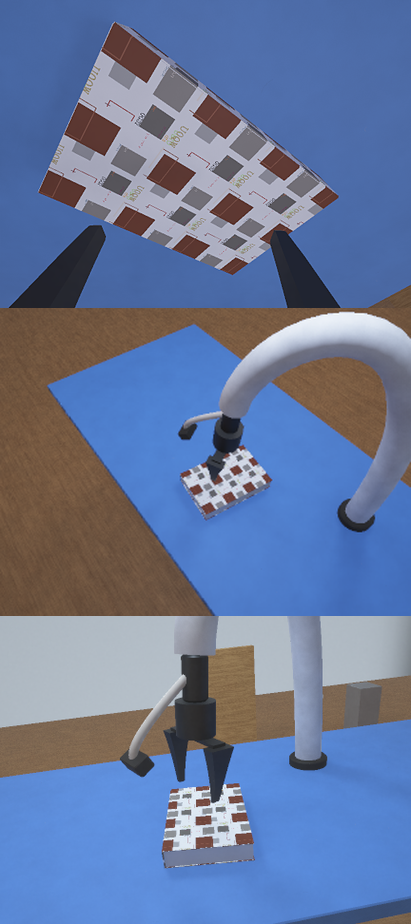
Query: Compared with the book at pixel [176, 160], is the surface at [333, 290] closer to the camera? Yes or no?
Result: no
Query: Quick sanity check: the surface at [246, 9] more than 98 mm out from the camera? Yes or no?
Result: yes
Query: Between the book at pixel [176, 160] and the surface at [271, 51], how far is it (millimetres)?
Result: 108 mm
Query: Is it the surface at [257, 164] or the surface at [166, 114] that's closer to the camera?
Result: the surface at [166, 114]
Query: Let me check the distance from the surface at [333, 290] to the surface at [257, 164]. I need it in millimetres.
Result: 315 mm
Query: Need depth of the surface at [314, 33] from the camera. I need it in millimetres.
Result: 135 mm
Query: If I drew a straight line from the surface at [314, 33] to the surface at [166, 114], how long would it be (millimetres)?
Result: 120 mm
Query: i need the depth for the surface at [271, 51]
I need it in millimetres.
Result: 139 mm
